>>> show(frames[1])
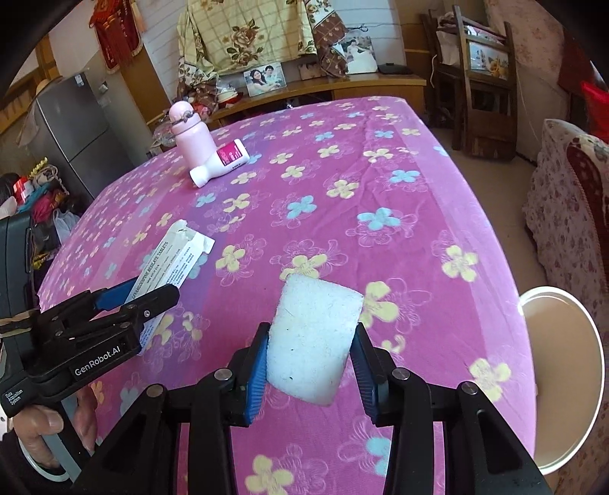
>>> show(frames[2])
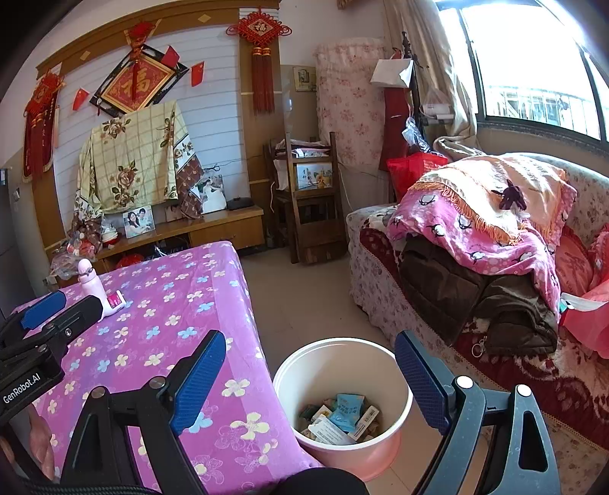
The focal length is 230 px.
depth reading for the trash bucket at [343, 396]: 21.8 in
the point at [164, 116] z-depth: 46.8 in
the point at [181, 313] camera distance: 19.3 in
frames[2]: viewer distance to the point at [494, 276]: 18.3 in
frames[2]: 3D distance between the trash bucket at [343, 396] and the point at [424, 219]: 20.6 in
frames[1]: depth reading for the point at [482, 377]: 4.9 in
